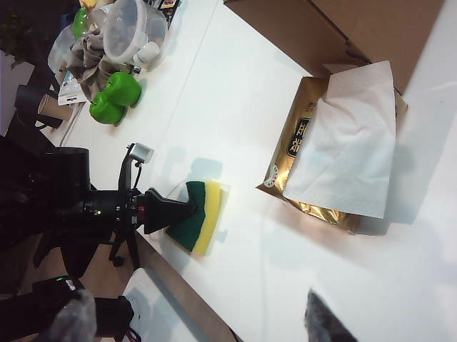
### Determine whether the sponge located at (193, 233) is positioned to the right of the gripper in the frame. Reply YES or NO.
NO

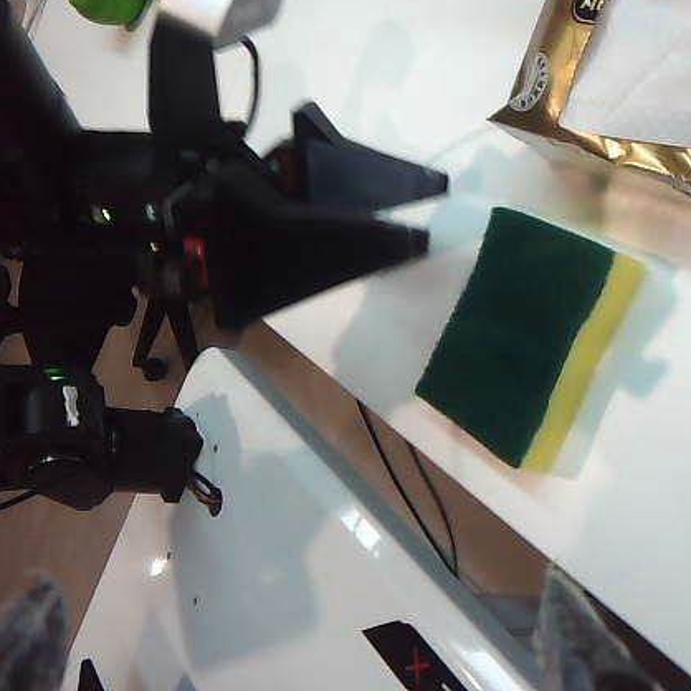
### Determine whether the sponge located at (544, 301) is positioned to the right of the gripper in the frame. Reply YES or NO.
YES

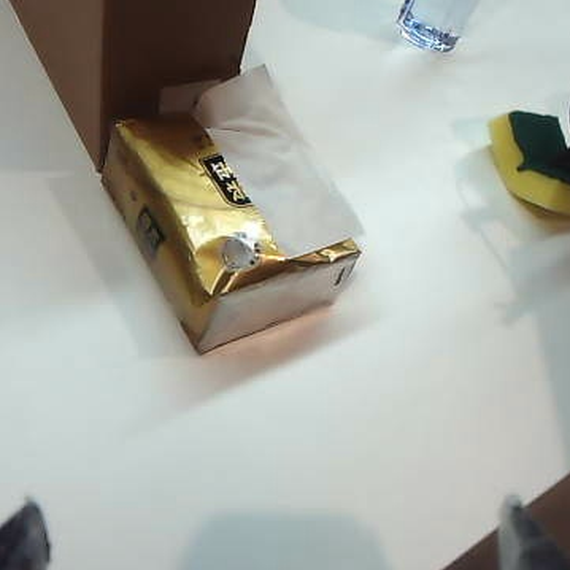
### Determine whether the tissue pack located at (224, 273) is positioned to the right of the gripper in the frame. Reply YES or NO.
NO

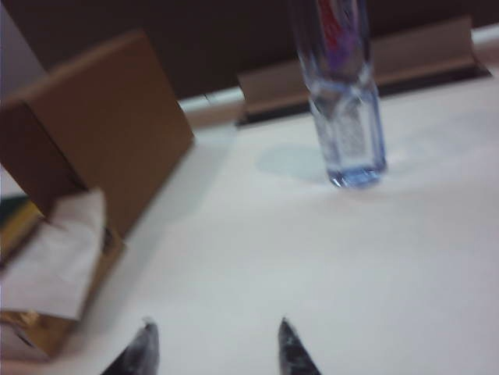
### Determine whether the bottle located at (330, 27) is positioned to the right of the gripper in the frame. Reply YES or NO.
YES

